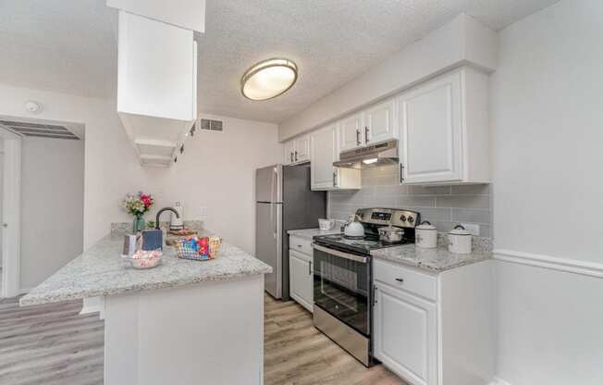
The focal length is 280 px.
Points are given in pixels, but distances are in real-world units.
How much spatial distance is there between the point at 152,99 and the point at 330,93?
2107 millimetres

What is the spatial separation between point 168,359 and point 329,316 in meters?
1.56

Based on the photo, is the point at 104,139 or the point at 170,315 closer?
the point at 170,315

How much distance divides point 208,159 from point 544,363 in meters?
3.64

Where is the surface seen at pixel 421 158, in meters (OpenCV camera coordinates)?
(0.90, -0.25, 2.06)

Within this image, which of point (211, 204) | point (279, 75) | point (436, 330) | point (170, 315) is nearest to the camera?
point (170, 315)

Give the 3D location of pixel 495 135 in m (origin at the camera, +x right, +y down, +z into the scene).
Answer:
(1.36, -0.40, 1.93)

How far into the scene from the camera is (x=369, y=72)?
2420mm

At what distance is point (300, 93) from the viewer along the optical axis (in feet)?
9.66

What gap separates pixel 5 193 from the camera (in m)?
3.55

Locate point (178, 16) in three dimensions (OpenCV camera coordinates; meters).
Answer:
(-0.56, -0.80, 1.25)

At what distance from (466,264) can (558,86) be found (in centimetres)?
120

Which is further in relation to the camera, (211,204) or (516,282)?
(211,204)

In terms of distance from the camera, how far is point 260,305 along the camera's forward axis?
1.44m

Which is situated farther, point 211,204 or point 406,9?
point 211,204

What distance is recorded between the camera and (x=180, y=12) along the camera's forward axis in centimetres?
125

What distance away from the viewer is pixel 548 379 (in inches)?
65.4

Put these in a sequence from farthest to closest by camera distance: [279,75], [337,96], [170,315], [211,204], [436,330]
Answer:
[211,204] > [337,96] > [279,75] > [436,330] > [170,315]

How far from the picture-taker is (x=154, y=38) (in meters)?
1.21

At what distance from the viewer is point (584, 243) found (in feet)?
5.07

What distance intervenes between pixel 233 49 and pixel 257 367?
212cm

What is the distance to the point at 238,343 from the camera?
1374 mm

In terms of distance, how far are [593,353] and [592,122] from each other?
4.13ft
